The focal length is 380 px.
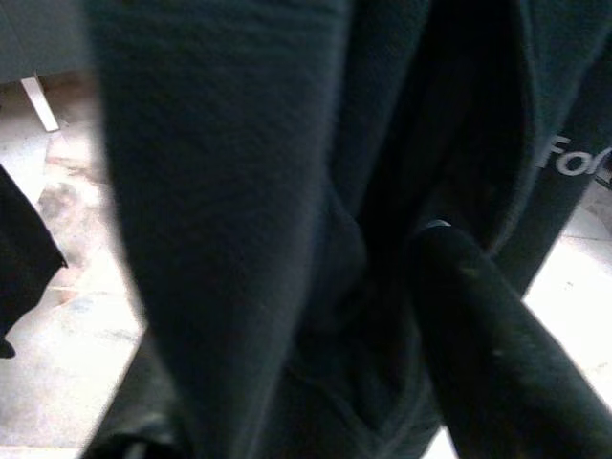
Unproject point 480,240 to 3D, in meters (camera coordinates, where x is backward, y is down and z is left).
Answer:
(-0.098, 0.002, -0.044)

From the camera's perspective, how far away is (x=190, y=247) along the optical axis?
0.212ft

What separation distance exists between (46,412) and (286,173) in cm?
81.6

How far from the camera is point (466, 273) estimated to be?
0.073 m

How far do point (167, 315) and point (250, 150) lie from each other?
32 mm

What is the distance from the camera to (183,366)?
69 mm

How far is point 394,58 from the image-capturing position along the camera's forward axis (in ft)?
0.239

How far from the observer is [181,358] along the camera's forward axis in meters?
0.069

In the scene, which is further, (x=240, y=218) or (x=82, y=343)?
(x=82, y=343)

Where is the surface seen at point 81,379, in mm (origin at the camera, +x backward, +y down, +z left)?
(-708, 271, 418)

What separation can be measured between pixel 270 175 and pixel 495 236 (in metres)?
0.062

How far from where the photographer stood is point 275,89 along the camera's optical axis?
61mm

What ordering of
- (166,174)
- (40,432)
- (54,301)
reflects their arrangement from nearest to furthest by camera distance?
(166,174), (40,432), (54,301)

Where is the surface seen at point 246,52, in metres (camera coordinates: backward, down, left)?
(-0.059, -0.028, 0.009)

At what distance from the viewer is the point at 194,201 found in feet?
0.206

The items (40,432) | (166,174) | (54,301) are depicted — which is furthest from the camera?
(54,301)

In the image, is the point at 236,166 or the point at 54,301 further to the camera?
the point at 54,301

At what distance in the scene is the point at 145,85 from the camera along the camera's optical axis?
0.058m

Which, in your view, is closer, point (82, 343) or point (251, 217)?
point (251, 217)

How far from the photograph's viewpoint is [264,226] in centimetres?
6.8

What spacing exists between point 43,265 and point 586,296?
3.954 feet

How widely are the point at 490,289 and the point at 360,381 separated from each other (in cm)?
5.1
